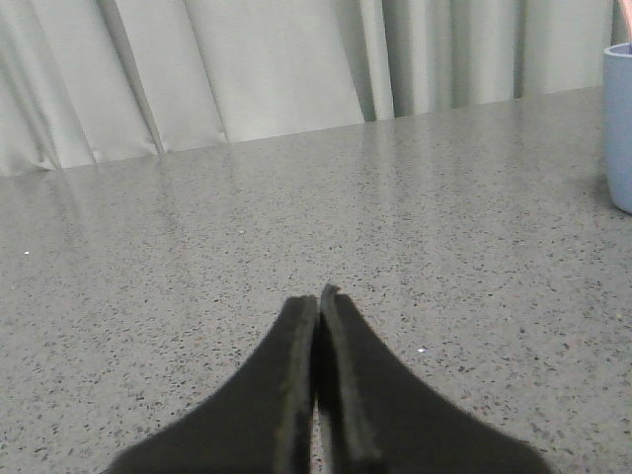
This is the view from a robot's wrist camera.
pixel (266, 393) or pixel (204, 80) in front - pixel (266, 393)
distance camera to pixel (273, 358) - 8.5 cm
viewer distance to pixel (171, 269) - 34.7 cm
pixel (138, 363) camera distance - 25.4 cm
range pixel (138, 363) to pixel (276, 274) - 10.1 cm
direct distance pixel (266, 393)–pixel (273, 358) - 1.2 cm
sensor-to-pixel (276, 274) distance - 32.0 cm
depth of pixel (210, 288) - 31.4 cm
